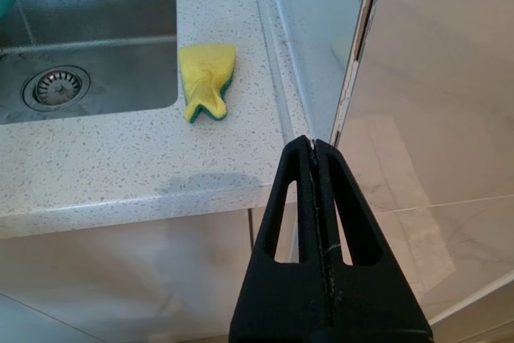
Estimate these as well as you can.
how wide would u say the sponge @ 206,59 is
(A) 5 cm (B) 2 cm
A
Say the depth of the sponge @ 206,59.
(A) 18 cm (B) 38 cm
B
